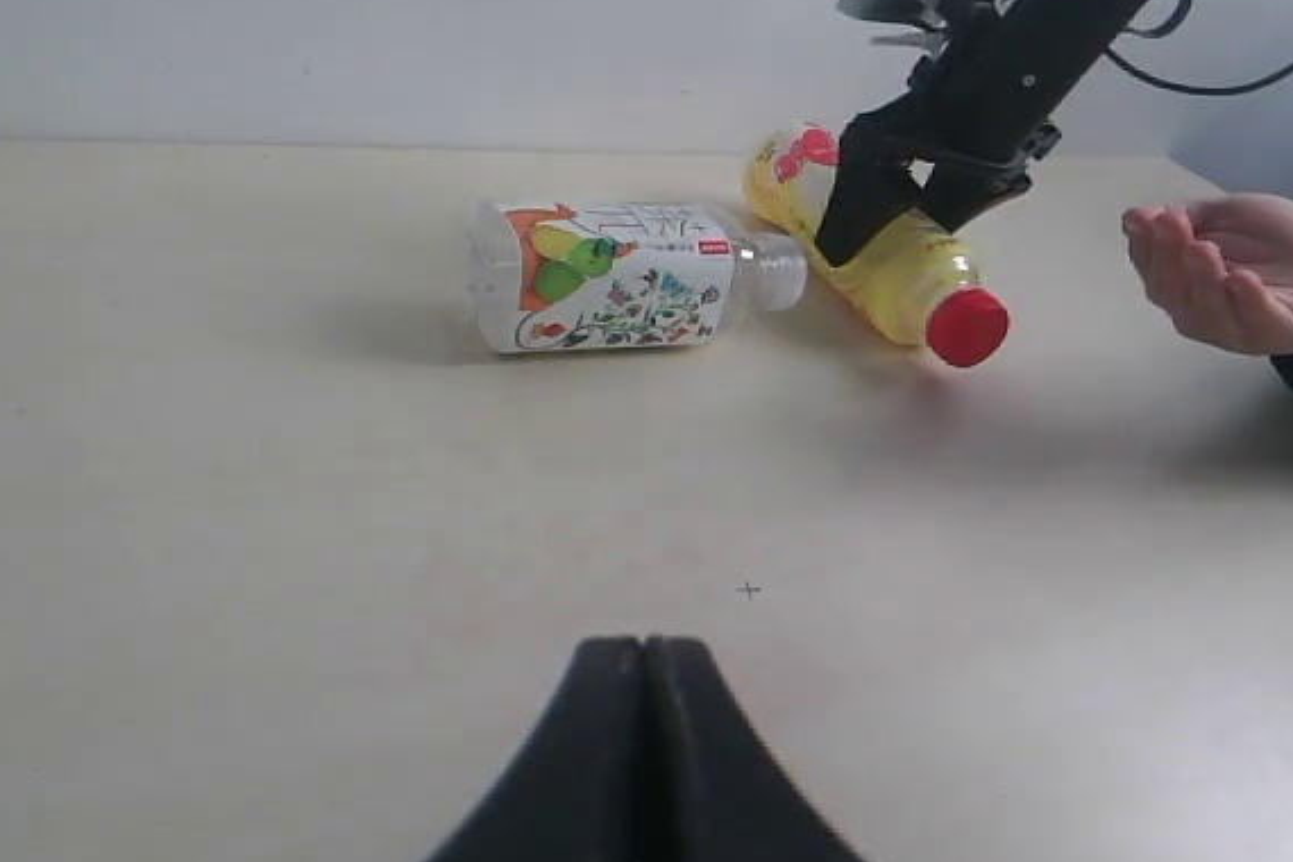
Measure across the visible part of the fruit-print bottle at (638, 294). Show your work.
Actual size ≈ 7.2 cm
Edges: (638, 205), (638, 348)
Apparent size = 348 - 205 = 143 px
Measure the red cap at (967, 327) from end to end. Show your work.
Actual size ≈ 4.1 cm
Edges: (939, 356), (995, 300)
Apparent size = √((995 - 939)² + (356 - 300)²) = 79 px
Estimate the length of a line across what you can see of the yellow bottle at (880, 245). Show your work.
Actual size ≈ 6.3 cm
Edges: (837, 291), (914, 211)
Apparent size = √((914 - 837)² + (291 - 211)²) = 111 px
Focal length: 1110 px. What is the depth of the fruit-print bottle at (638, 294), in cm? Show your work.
Distance from the camera = focal length × actual size / apparent size = 1110 × 7.2 / 143 = 55.9 cm
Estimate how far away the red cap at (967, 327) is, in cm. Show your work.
Distance from the camera = focal length × actual size / apparent size = 1110 × 4.1 / 79 = 57.6 cm
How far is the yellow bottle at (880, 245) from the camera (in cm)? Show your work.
Distance from the camera = focal length × actual size / apparent size = 1110 × 6.3 / 111 = 63.0 cm
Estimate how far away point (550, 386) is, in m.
0.519
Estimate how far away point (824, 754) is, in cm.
37.7
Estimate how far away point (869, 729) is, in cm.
38.9
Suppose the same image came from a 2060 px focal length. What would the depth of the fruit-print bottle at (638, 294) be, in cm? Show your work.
Distance from the camera = focal length × actual size / apparent size = 2060 × 7.2 / 143 = 103.7 cm
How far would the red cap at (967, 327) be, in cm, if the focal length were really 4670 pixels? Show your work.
Distance from the camera = focal length × actual size / apparent size = 4670 × 4.1 / 79 = 242.4 cm
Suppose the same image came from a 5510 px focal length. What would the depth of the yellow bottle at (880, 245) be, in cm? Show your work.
Distance from the camera = focal length × actual size / apparent size = 5510 × 6.3 / 111 = 312.7 cm
